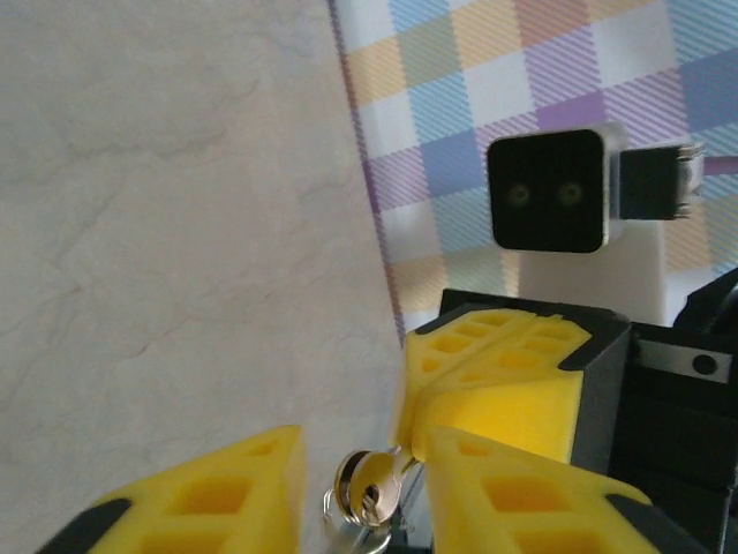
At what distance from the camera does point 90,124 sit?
27.5cm

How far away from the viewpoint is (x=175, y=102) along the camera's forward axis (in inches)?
13.59

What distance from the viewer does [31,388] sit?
0.220 meters

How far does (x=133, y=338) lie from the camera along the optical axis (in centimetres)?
27.6

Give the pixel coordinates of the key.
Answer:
(369,491)

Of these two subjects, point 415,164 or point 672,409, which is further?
point 415,164

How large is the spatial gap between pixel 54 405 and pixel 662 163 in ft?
0.933

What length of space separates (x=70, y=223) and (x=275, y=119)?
27.1cm

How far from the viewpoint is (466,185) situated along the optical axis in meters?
0.704

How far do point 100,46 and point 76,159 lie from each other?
86 millimetres

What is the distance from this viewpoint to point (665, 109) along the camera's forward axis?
0.593 metres

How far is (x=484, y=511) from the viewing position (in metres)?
0.061

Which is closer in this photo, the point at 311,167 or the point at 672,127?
the point at 311,167

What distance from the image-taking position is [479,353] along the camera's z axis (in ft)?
0.382

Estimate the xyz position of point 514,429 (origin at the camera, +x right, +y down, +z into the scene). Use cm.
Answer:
(3.3, 3.3, 9.9)

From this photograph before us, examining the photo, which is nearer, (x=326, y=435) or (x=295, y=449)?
(x=295, y=449)

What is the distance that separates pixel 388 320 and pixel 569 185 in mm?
523

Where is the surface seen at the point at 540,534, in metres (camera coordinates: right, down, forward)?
(0.024, 0.034, 0.059)
